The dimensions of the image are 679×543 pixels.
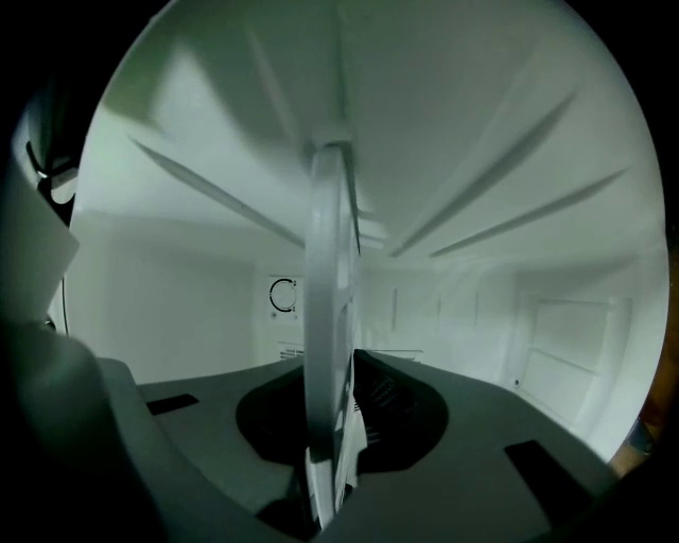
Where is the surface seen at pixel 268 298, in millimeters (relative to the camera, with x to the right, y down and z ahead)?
(-100, 39, 210)

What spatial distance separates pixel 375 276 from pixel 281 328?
0.474 ft

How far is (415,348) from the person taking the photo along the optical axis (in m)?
0.188

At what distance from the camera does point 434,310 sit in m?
0.188

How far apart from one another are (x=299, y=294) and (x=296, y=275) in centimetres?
2.5

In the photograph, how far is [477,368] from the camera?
17.2cm

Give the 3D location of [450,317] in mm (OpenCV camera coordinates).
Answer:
(145, 63, 184)

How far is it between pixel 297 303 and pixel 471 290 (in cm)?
23.6

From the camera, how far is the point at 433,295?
7.43 inches

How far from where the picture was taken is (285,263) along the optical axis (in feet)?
0.681

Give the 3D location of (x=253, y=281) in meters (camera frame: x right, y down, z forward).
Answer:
(-0.127, 0.016, 0.215)

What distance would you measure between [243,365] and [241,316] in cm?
7.9

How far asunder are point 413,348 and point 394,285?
8.8cm

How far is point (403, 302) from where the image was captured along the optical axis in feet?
0.633

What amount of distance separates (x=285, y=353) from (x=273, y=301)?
0.249 ft

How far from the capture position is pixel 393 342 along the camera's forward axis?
0.630ft

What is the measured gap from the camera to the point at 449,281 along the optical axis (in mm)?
187

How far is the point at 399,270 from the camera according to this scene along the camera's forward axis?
197 millimetres
